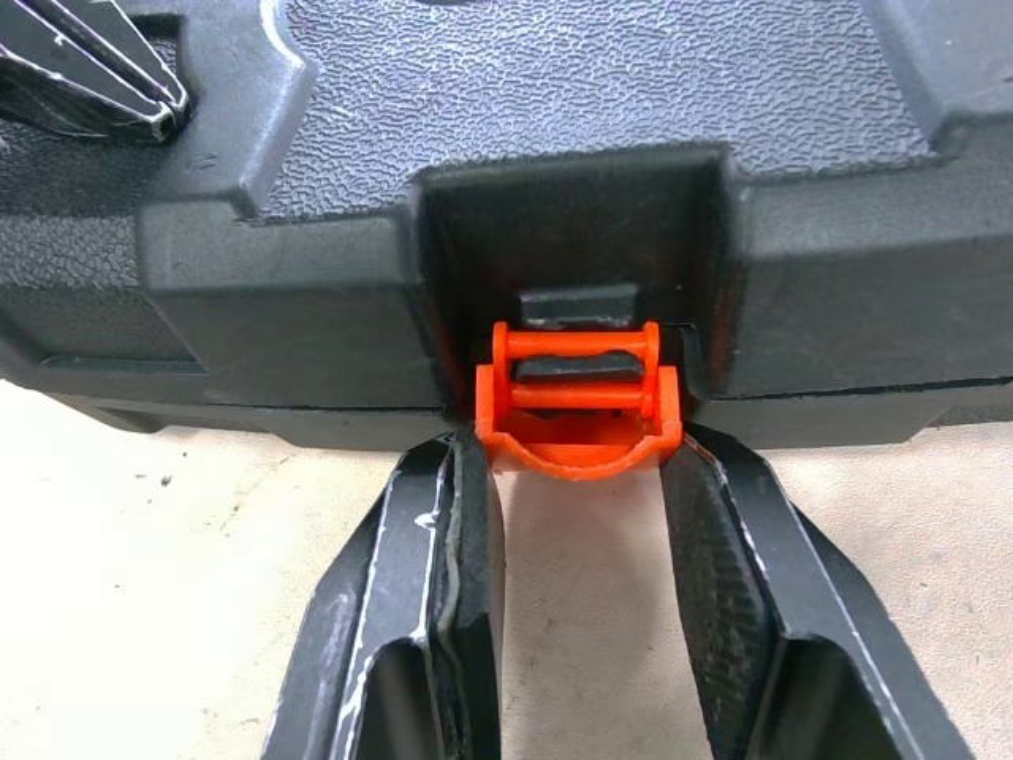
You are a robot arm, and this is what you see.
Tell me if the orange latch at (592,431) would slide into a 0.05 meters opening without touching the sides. yep
